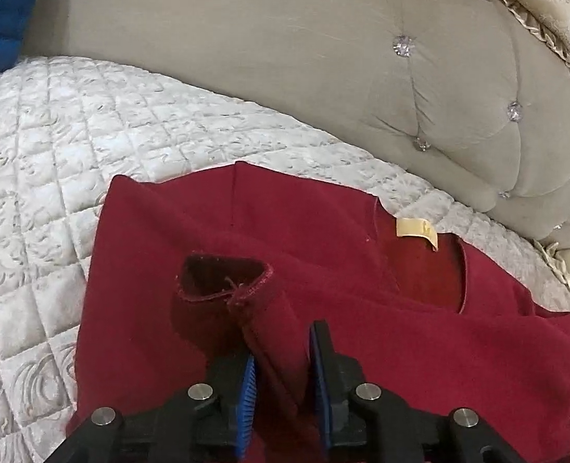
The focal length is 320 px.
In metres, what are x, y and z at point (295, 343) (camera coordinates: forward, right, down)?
(0.095, 0.003, 0.035)

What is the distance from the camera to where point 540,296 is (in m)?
0.306

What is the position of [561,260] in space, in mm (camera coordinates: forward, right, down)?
(414, 496, 44)

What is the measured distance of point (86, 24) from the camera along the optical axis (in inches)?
11.46

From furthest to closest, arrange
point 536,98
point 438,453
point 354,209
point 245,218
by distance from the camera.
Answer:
point 536,98 > point 354,209 > point 245,218 > point 438,453

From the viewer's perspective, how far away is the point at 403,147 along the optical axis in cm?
35.4

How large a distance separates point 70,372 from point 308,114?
1.068 ft

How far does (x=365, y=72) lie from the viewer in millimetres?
302

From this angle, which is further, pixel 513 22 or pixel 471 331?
pixel 513 22

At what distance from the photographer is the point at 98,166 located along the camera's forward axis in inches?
7.68

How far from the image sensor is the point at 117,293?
0.124m

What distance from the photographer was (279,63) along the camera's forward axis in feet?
1.020

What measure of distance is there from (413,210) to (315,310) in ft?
0.619

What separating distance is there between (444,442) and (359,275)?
0.135m

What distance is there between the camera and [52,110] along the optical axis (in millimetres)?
213

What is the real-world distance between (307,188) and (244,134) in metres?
0.099

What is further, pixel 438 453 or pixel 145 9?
pixel 145 9

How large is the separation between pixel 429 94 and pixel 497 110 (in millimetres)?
90

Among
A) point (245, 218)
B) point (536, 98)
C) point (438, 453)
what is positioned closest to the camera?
point (438, 453)

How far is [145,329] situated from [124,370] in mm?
20

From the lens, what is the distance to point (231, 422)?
0.067 m

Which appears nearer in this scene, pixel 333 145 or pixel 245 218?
pixel 245 218

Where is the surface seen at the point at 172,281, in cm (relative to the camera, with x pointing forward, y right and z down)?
(13.8, -5.1, 2.2)
